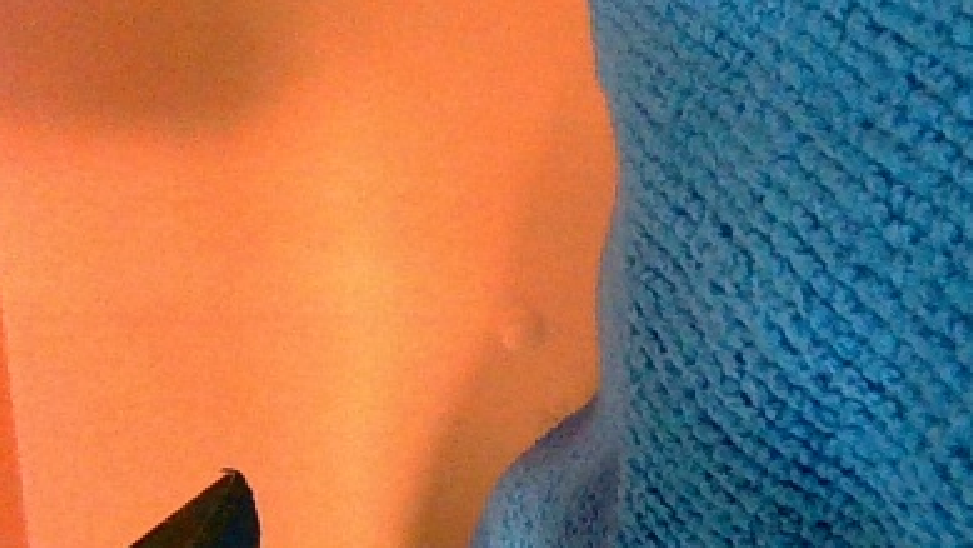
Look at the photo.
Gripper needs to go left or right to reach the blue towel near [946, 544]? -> It's right for the blue towel near [946, 544].
